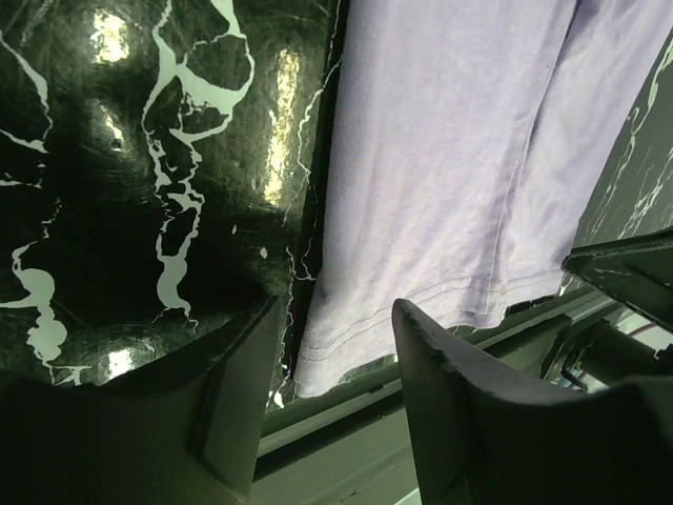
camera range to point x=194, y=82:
0.101 m
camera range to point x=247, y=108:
0.113 m
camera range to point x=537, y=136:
0.205 m
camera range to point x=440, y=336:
0.106 m
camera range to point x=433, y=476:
0.085 m
